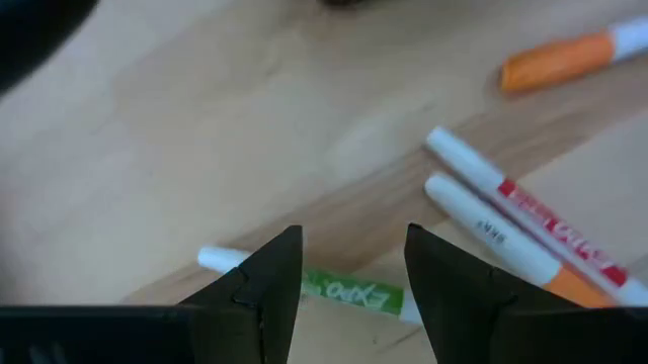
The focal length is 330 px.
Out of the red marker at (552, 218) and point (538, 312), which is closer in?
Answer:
Point (538, 312) is in front.
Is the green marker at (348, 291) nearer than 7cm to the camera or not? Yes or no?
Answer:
No.
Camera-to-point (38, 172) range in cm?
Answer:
It's roughly 14.7cm from the lens.
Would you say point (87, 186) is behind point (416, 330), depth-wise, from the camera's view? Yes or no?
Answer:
Yes.
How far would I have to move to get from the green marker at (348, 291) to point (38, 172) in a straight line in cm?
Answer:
About 14.8cm, straight-line.
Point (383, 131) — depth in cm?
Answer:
Its depth is about 13.0cm.
